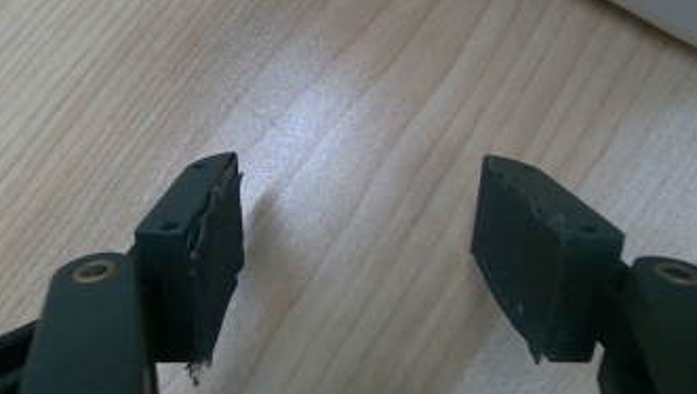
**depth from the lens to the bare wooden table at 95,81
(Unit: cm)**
12.2 centimeters

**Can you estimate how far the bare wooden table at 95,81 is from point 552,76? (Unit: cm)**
12.4 centimeters

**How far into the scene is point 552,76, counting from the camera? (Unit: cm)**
12.3 centimeters

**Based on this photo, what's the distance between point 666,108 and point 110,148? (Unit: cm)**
14.7 centimeters

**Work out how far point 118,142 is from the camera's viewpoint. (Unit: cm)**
11.9 centimeters

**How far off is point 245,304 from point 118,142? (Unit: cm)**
5.5 centimeters

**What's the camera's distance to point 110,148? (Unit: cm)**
11.9 centimeters

